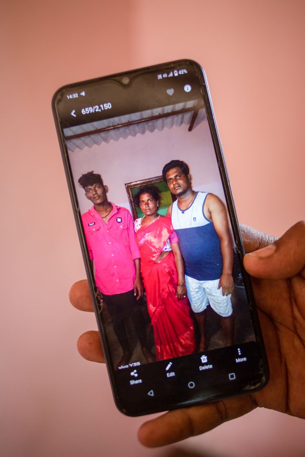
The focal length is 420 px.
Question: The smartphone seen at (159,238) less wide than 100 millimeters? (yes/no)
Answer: Yes

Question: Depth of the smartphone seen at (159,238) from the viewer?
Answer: About 206 millimeters

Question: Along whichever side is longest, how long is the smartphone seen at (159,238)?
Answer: About 162 millimeters

